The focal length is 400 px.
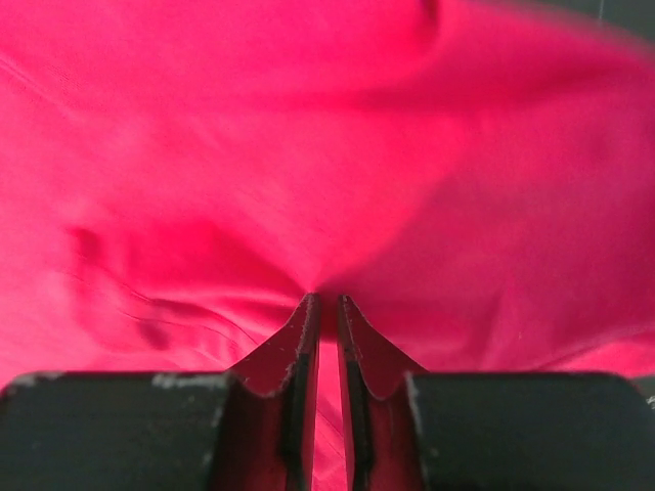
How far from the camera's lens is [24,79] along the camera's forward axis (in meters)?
0.125

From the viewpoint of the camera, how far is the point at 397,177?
0.423 ft

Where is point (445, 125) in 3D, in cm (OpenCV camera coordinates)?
(3.5, -3.8, 12.2)

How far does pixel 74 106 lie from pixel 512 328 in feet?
0.559

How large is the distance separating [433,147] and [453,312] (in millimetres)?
63

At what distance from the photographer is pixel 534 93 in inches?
4.58

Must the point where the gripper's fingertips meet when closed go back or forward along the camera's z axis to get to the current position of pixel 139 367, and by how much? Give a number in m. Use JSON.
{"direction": "forward", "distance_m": 0.028}

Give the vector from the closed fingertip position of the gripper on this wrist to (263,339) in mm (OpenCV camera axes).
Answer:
(-26, 17, 14)

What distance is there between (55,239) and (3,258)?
0.027 metres

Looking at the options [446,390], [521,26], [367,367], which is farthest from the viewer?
[521,26]

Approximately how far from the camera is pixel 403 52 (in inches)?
4.42

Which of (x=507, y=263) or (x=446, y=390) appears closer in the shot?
(x=446, y=390)

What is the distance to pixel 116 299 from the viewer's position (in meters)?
0.161

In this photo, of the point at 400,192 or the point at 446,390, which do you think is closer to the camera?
the point at 446,390

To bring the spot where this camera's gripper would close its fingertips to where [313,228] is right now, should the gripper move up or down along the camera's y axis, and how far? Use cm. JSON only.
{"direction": "up", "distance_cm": 2.7}

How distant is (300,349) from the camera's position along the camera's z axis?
0.094 metres

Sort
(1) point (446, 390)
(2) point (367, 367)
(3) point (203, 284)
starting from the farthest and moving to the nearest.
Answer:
(3) point (203, 284)
(2) point (367, 367)
(1) point (446, 390)

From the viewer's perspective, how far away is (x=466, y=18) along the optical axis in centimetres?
10.6

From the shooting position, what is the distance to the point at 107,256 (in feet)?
0.500

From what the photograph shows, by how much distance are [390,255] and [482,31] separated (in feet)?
0.240

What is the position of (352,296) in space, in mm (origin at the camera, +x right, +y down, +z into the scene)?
(8, 17, 152)

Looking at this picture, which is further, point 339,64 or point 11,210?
point 11,210

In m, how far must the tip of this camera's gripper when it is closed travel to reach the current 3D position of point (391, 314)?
0.026

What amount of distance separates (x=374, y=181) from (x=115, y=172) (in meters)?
0.089

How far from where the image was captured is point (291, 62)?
0.115 meters

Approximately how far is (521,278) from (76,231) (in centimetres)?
16.4

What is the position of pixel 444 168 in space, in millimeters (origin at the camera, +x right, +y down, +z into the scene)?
(36, -26, 126)
